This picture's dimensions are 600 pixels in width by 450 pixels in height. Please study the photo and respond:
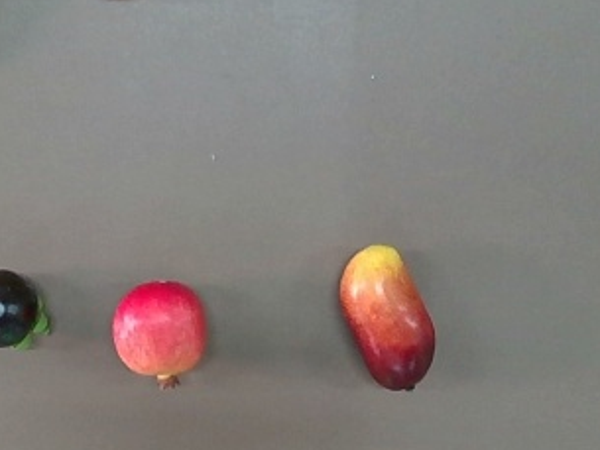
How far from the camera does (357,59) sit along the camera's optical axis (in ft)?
2.069

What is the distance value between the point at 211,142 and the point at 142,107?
6.3 centimetres

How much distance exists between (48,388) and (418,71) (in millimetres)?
412

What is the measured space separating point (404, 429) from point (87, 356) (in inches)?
11.22

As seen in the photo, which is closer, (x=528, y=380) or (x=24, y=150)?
(x=24, y=150)

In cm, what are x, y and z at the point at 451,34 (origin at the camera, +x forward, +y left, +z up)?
(63.5, -12.0, 15.3)

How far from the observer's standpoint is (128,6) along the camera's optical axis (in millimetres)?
607

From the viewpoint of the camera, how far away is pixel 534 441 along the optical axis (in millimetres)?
692

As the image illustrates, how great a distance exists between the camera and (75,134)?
616 mm

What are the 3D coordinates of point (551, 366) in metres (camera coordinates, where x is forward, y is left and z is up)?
(0.684, -0.217, -0.124)

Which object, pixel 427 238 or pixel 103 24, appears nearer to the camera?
pixel 103 24

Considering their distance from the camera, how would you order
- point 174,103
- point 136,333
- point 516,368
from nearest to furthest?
1. point 136,333
2. point 174,103
3. point 516,368

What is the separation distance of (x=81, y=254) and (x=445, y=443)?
14.14 inches

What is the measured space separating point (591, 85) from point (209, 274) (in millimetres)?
349

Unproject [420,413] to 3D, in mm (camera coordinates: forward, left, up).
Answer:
(678, -104, -166)

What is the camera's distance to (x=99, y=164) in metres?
0.621

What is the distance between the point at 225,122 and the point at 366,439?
11.92 inches

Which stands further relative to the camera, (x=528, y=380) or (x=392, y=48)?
(x=528, y=380)

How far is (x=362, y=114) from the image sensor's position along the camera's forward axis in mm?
637

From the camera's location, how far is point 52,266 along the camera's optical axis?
0.628m

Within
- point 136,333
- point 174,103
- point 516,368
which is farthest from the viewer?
point 516,368

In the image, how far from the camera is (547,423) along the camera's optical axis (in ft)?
2.267

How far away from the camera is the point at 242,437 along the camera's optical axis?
0.665 m
